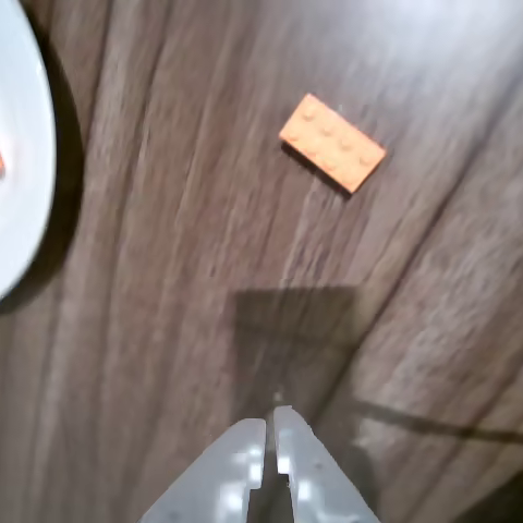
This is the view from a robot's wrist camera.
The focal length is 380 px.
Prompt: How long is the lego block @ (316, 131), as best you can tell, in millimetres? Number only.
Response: 33

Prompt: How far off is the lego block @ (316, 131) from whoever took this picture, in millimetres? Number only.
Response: 130

